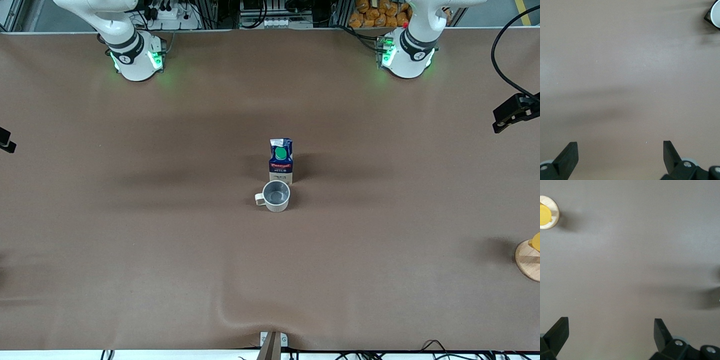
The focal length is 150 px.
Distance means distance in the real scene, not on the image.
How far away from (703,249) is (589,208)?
1.635 feet

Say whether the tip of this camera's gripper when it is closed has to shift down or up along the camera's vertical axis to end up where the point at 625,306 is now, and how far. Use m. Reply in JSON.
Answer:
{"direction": "down", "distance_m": 0.101}

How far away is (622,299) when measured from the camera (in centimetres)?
64.1

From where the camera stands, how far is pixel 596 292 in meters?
0.636

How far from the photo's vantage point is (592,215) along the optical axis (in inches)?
23.11

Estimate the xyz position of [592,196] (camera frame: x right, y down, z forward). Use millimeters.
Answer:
(-152, -295, 576)

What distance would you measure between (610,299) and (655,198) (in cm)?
45.7

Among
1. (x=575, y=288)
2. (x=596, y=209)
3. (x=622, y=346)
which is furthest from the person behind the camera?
(x=622, y=346)

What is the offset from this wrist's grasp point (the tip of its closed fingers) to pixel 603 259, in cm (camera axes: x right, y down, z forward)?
(-9.0, -10.8, 45.2)

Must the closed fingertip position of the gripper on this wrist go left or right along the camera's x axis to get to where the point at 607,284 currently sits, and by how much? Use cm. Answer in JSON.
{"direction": "left", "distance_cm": 7.9}

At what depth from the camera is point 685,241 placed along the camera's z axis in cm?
61.0

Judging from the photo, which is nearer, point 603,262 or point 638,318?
point 603,262

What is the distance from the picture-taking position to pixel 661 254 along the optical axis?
616 mm

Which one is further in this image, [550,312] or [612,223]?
[550,312]

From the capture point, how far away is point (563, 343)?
135 mm

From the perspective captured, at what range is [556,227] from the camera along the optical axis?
591mm

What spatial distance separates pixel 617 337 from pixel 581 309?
0.209 meters

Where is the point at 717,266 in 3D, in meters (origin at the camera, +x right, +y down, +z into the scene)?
(0.366, -0.015, 0.627)

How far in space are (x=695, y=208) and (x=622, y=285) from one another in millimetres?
429

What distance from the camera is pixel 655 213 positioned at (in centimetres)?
59.1

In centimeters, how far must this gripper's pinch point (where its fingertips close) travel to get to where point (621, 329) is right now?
54.3

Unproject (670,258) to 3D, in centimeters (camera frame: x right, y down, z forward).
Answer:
(16.7, -4.7, 61.9)

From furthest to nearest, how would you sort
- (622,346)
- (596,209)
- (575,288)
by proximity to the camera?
(622,346), (575,288), (596,209)

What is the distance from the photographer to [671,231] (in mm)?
603

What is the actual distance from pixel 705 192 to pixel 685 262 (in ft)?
0.917

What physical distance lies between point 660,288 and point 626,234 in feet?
0.889

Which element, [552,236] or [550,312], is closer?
[552,236]
